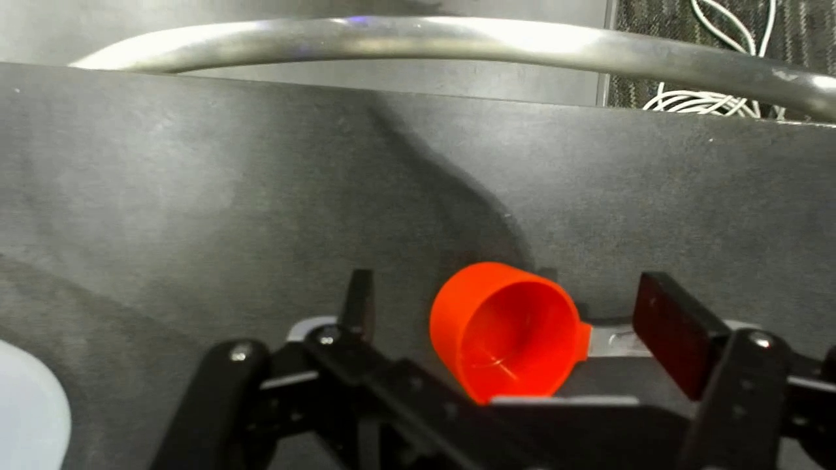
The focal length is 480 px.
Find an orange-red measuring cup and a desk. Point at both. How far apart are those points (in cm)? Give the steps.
Orange-red measuring cup: pixel (505, 333), depth ≈ 21.3 cm
Desk: pixel (262, 196), depth ≈ 21.1 cm
Gap in the image plane ≈ 12.3 cm
Depth gap = 21.3 - 21.1 = 0.2 cm
Total distance = sqrt(gap in the image plane^2 + depth gap^2) = sqrt(12.3^2 + 0.2^2) = 12.3 cm
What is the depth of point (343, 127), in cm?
20.7
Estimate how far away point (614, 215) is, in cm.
21.4
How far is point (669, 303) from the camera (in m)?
0.14
